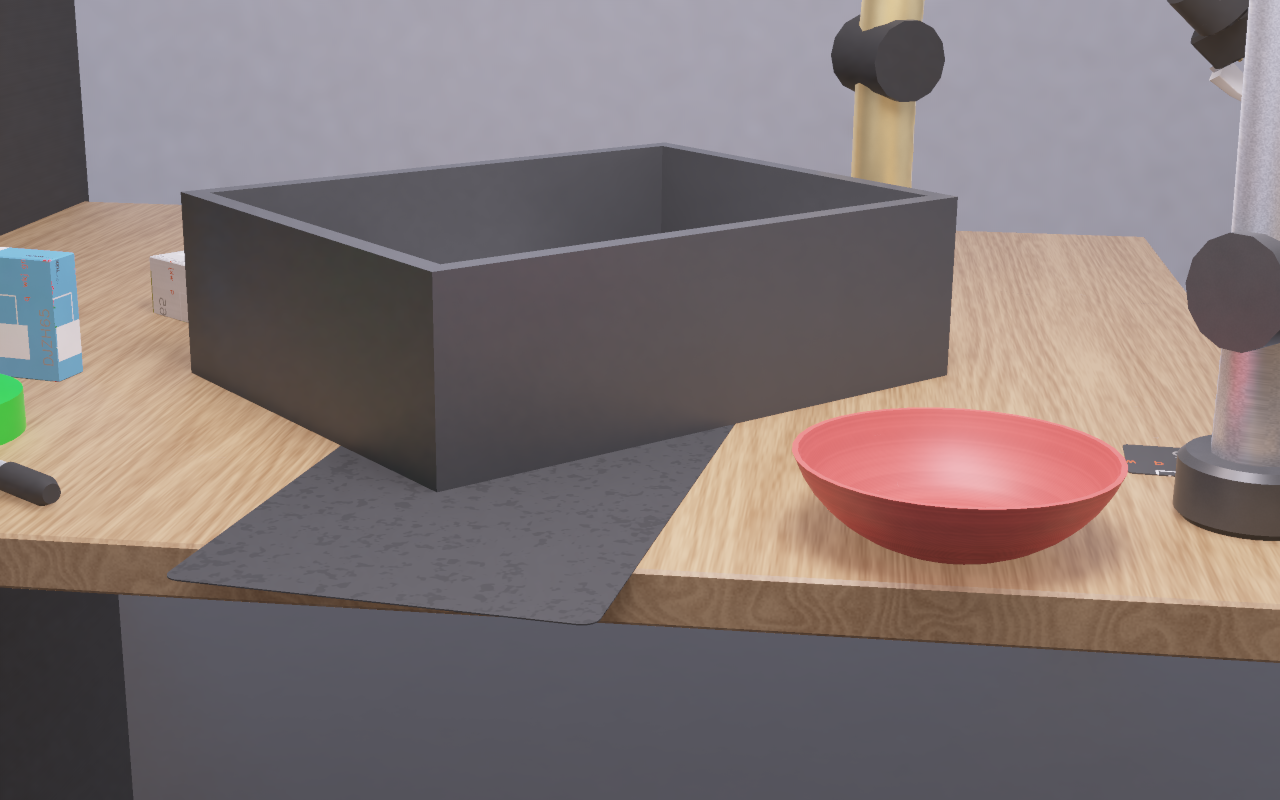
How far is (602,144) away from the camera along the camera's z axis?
4057mm

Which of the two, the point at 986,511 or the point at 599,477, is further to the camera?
the point at 599,477

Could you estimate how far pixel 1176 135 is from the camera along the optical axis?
4167 millimetres

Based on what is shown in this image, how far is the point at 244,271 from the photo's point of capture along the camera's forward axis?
1.103 metres

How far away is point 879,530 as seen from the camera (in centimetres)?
85.1

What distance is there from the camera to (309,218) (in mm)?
1203

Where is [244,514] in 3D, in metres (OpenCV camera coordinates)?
(-0.203, 0.059, 0.930)

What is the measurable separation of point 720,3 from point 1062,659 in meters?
2.034

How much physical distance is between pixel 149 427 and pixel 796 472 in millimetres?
385

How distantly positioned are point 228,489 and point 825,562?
0.325 metres

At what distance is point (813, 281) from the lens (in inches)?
43.56

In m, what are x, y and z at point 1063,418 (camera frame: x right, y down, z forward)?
(0.261, 0.011, 1.113)

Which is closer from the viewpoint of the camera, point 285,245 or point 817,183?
point 285,245

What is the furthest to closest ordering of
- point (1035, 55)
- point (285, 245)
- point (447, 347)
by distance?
point (1035, 55), point (285, 245), point (447, 347)

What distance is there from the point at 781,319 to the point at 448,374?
0.783 feet

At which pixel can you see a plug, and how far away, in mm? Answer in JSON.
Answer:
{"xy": [28, 484], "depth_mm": 933}

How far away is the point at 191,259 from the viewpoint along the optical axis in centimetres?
116.0

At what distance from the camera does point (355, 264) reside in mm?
993
